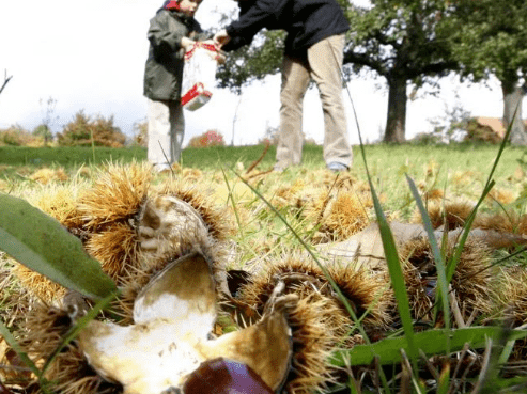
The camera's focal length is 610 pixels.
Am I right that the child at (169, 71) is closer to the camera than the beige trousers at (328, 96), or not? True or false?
false
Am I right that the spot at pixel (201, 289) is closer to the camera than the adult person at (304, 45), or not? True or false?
true
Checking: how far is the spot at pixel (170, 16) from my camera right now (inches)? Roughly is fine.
178 inches
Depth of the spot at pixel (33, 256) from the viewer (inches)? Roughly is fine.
33 inches
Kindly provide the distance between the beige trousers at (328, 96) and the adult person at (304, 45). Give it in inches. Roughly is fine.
15 inches
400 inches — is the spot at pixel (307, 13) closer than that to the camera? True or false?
true
